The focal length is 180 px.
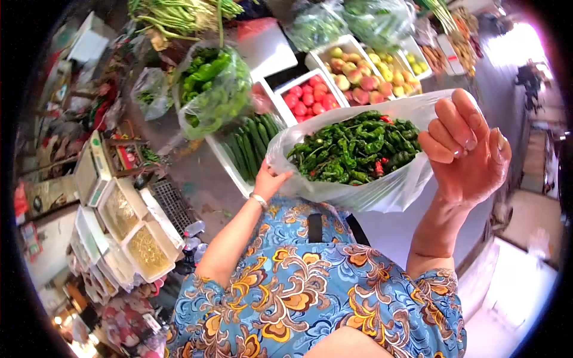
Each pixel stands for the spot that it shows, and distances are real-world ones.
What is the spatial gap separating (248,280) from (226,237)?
187 millimetres

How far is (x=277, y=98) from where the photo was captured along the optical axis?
83.7cm

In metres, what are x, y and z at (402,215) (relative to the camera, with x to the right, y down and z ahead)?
(0.801, 0.267, 1.167)

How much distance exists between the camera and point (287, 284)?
190mm

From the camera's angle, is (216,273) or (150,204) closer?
(216,273)

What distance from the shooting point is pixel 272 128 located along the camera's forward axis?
0.87 metres

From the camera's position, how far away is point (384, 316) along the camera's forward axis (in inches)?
5.36

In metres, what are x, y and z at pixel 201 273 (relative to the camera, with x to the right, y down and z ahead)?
(-0.184, 0.189, 0.299)

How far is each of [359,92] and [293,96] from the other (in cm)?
34.3

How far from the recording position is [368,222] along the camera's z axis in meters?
1.18

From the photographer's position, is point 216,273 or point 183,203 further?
point 183,203

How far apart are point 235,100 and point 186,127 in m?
0.24

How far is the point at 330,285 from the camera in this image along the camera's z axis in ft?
0.61

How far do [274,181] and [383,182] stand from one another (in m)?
0.26

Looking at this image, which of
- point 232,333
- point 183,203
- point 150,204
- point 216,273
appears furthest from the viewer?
point 183,203

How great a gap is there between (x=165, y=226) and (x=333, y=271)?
0.99 meters

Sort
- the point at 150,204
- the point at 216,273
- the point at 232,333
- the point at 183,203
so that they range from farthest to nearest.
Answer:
1. the point at 183,203
2. the point at 150,204
3. the point at 216,273
4. the point at 232,333

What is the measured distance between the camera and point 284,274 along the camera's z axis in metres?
0.21

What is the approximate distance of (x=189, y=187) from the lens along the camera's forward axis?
122.6 centimetres

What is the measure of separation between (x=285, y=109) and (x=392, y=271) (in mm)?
823

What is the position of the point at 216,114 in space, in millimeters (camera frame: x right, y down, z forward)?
(-329, -278, 700)

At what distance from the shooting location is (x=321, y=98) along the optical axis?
88.0cm
